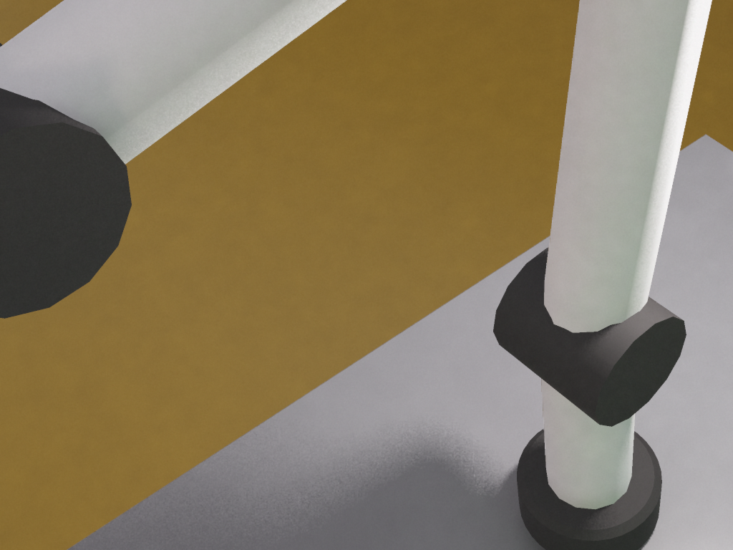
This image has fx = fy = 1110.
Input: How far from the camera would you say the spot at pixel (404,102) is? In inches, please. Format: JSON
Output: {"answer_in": 81.7}
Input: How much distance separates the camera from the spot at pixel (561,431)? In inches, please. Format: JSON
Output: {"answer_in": 21.0}
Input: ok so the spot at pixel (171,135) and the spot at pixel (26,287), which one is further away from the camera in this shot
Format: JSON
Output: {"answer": "spot at pixel (171,135)"}
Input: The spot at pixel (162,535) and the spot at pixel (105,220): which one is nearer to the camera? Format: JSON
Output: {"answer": "spot at pixel (105,220)"}
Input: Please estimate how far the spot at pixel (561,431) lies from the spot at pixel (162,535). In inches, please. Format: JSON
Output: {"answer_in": 9.9}
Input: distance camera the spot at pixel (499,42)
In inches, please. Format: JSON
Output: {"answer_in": 84.7}
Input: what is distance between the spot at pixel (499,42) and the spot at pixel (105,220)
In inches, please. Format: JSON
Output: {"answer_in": 75.8}
